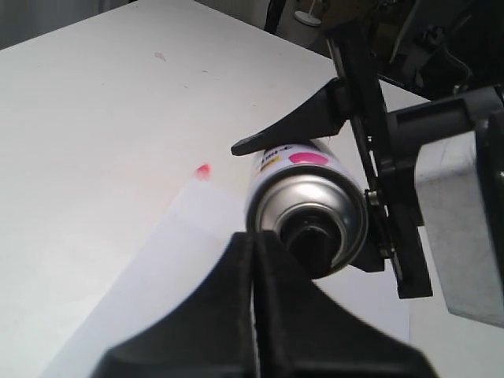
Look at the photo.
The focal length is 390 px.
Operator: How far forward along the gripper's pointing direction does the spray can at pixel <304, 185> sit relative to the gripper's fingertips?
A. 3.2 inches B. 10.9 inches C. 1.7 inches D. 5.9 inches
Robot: C.
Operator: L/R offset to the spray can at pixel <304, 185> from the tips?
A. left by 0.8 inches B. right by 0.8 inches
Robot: B.
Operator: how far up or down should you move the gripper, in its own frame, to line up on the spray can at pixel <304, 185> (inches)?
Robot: Up by 0.5 inches.
